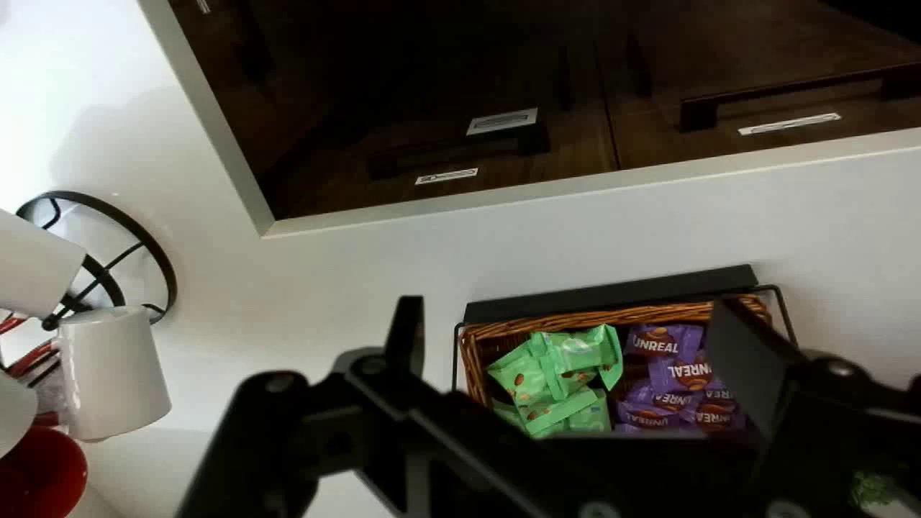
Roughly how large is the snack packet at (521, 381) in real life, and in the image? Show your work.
Actual size ≈ 6.1 cm
Edge pixels: (505, 355), (535, 402)
Size in the image = √((535 − 505)² + (402 − 355)²) = 56 px
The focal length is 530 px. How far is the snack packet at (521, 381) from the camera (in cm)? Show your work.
Depth = focal length × actual size / size in the image = 530 × 6.1 / 56 = 57.7 cm
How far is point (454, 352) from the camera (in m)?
0.577
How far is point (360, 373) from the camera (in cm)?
11.2
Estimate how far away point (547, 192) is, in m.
0.509
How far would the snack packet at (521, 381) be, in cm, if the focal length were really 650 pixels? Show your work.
Depth = focal length × actual size / size in the image = 650 × 6.1 / 56 = 70.8 cm
